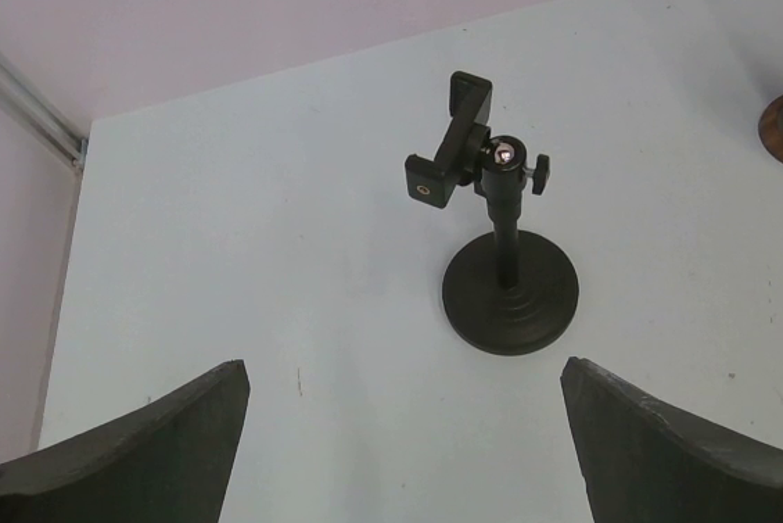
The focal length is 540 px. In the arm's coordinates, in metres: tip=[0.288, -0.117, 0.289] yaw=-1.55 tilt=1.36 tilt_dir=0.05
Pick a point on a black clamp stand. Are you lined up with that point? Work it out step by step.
Black clamp stand: pixel (512, 282)
Going straight down, the gripper lands at: (478, 497)
Offset right in the image ≈ 0.038 m
Offset up in the image ≈ 0.158 m
Image right, in the arm's axes = (cos(yaw), sin(yaw)) = (cos(-1.55), sin(-1.55)) = (0.021, -1.000)
Image up, in the arm's axes = (-sin(yaw), cos(yaw)) = (1.000, 0.021)
Move = offset right × image right + offset up × image up = 0.038 × (0.021, -1.000) + 0.158 × (1.000, 0.021) = (0.159, -0.035) m
Target = tip + move = (0.288, -0.117) + (0.159, -0.035) = (0.447, -0.152) m
Length of the move = √(0.159² + (-0.035)²) = 0.163 m
Lined up (within 0.02 m)? 0.163 ≥ 0.02, so no
